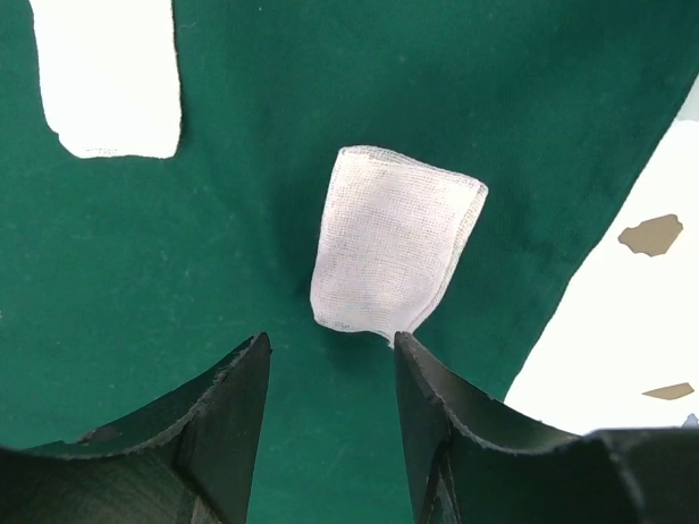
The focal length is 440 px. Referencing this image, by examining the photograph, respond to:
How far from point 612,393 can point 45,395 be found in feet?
0.822

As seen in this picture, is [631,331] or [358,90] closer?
[358,90]

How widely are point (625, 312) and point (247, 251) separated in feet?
0.463

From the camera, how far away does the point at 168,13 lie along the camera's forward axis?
129mm

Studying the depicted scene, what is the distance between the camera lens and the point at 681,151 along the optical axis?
13.6cm

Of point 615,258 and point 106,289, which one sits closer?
point 615,258

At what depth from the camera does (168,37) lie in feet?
0.432

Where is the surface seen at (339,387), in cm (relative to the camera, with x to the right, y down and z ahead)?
(-0.4, 5.2, 18.3)

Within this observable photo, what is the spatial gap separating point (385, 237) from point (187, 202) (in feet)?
0.234

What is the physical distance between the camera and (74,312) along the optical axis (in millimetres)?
185

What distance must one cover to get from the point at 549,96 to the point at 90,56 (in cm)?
14.0

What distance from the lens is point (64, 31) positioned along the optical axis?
5.29 inches

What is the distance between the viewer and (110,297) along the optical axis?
0.589 feet

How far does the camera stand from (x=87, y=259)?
17.3 cm

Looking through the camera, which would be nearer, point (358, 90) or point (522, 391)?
point (358, 90)

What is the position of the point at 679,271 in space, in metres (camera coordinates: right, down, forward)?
(0.116, 0.003, 0.152)

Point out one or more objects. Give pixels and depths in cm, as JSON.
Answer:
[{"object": "white packet", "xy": [104, 69], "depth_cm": 13.7}]

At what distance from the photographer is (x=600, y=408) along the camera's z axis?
17.9 cm
